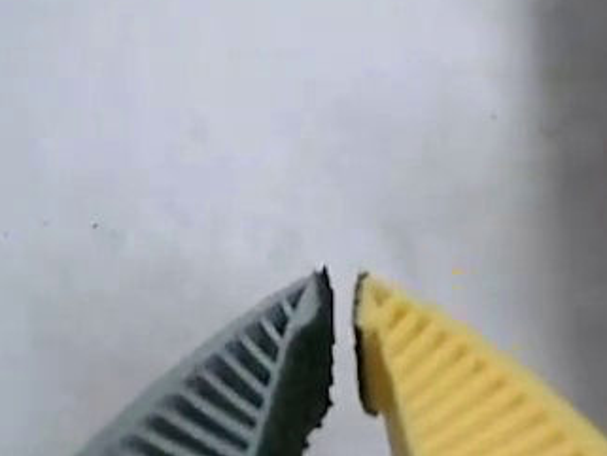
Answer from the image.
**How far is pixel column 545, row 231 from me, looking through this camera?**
about 18.3 centimeters

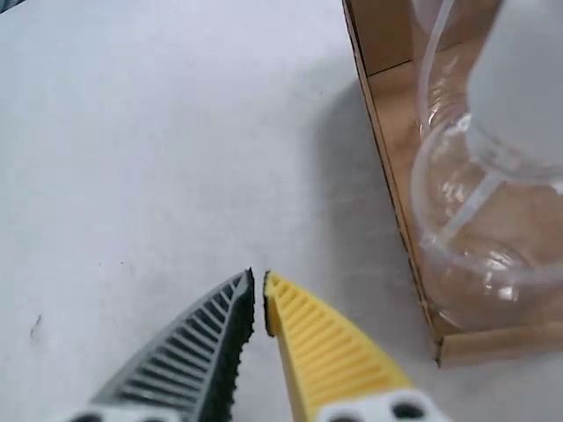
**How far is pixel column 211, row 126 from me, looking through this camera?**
about 24.0 centimeters

